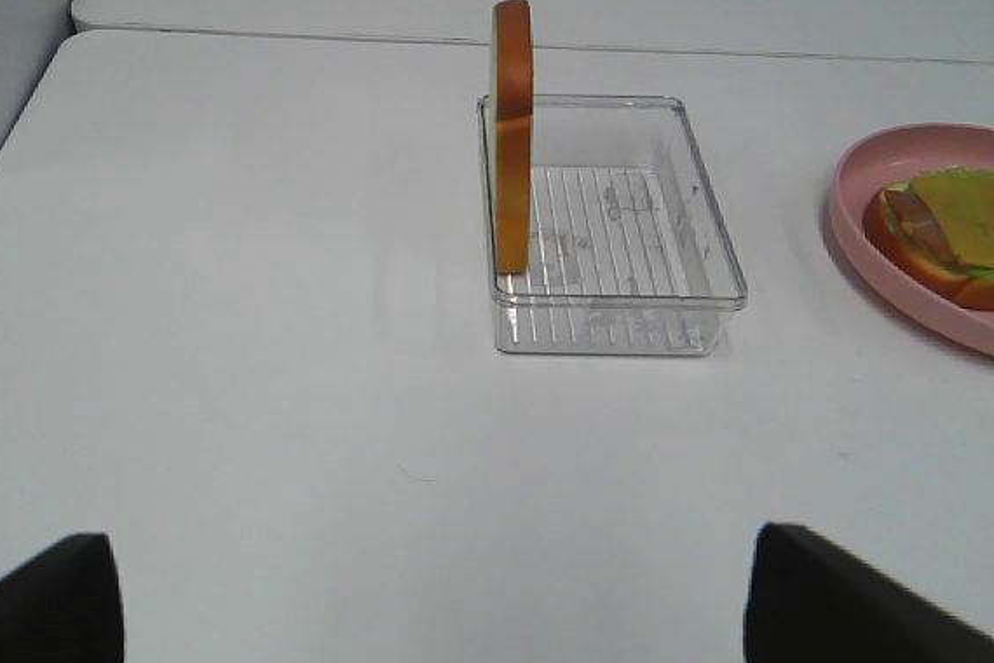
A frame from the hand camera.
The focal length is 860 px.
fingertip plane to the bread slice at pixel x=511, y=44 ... 14.9 inches
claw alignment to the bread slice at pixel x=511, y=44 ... right 1.8 inches, up 2.7 inches
